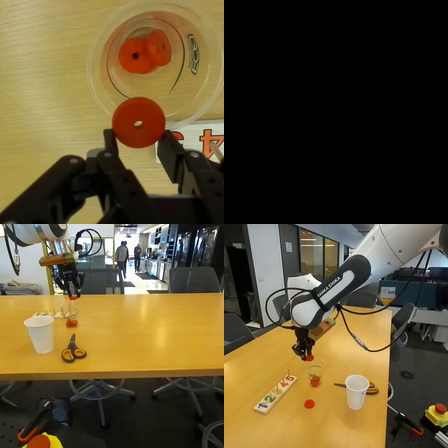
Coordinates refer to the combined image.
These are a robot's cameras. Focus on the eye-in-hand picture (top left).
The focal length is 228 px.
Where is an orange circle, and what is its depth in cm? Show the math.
Pixel: (138, 112)
Endpoints: (112, 122), (165, 122)
Size in the image = 165 − 112 = 53 px
Real size ≈ 3.7 cm
Distance = focal length × real size ÷ size in the image = 228 × 3.7 ÷ 53 = 15.9 cm
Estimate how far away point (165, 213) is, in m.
0.087
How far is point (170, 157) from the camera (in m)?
0.149
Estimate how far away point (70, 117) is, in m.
0.300
